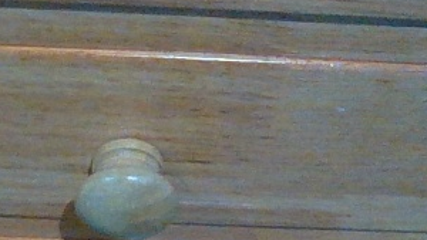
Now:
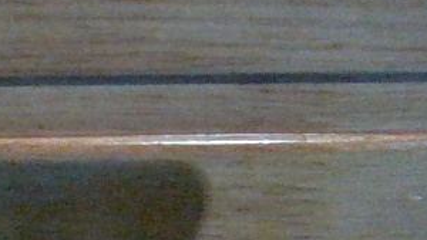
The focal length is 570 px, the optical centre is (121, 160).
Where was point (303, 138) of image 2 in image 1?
[266, 59]
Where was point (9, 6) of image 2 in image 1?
out of view
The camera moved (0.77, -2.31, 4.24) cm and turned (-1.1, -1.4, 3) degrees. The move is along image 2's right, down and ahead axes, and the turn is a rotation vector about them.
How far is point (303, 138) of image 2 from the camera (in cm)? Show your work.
In image 1: (266, 59)
Lens distortion: small
With the camera's turn undone = (266, 59) rotated by (1.1, 1.4, -3) degrees = (276, 39)
Disparity in y = 39 − 138 = -99 px
Pixels from centre = 39 − 160 = -121 px
Depth = (focal length × move down − pixels from centre × move ahead) / disparity = (570 × (-2.31) − (-121) × 4.24) / (-99) = (-1316.7 − (-513.04)) / (-99) = -803.66 / (-99) = 8.1 cm
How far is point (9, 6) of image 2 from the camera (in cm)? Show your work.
In image 1: out of view, so can't triangulate
Depth by eye ≈ 6.6 cm
